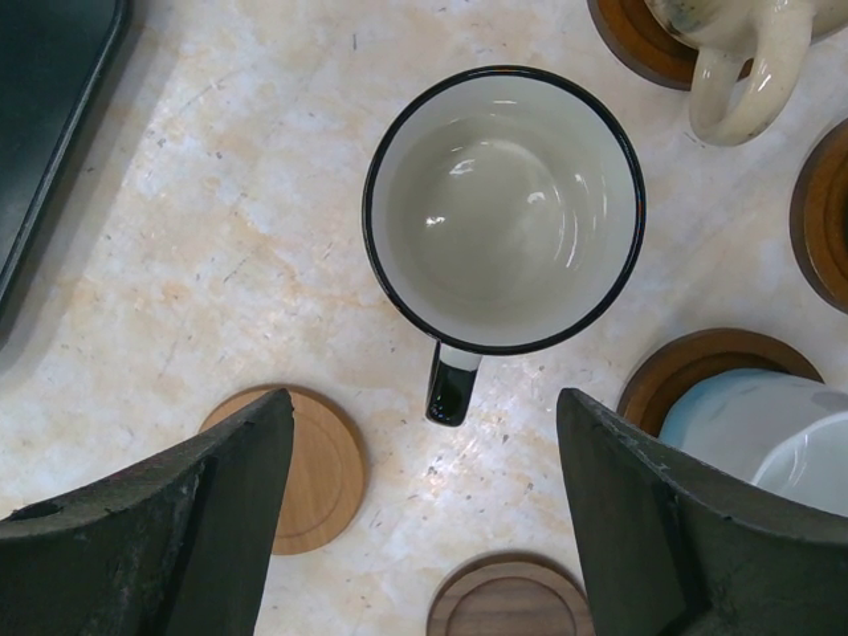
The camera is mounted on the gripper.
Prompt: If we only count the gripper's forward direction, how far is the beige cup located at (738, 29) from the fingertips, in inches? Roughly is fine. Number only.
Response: 5

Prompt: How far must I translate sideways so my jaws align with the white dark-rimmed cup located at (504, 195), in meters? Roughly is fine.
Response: 0.03 to the right

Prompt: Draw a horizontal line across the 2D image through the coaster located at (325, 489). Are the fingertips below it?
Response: No

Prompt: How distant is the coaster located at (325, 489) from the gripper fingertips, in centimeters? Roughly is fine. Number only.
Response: 17

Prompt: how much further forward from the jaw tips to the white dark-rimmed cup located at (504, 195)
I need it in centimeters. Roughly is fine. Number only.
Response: 14

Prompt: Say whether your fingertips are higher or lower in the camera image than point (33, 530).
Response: Higher

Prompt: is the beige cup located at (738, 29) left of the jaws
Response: No

